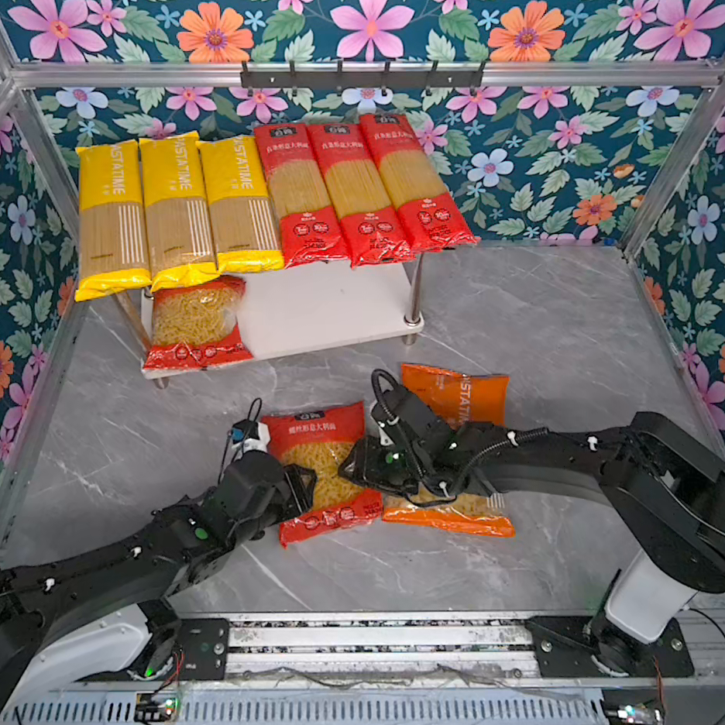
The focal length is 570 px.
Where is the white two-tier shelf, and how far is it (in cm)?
(287, 312), 102.4 cm
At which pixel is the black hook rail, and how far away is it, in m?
(291, 80), 0.936 m
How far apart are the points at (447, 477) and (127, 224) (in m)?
0.51
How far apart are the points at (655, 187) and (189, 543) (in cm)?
107.8
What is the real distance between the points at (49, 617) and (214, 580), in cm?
39.2
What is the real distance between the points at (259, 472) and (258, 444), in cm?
13.8
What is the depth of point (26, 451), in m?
0.99
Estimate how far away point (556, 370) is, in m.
1.04
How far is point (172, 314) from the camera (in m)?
0.97
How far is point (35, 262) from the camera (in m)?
1.08
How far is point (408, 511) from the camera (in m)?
0.85
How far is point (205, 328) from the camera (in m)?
0.97
